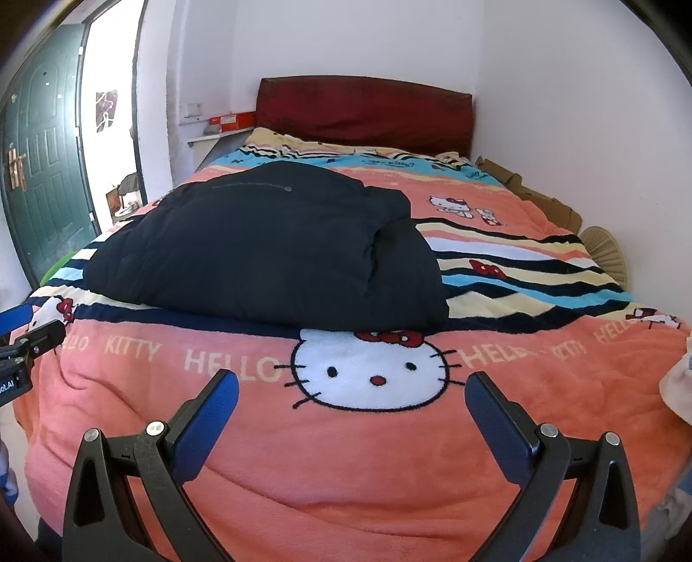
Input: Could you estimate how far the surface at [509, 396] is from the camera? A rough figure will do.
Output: 21 centimeters
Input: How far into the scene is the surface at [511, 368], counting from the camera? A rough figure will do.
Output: 23 centimeters
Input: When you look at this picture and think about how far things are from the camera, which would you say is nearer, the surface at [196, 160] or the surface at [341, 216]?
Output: The surface at [341, 216]
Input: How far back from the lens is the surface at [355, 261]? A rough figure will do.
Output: 28 centimeters
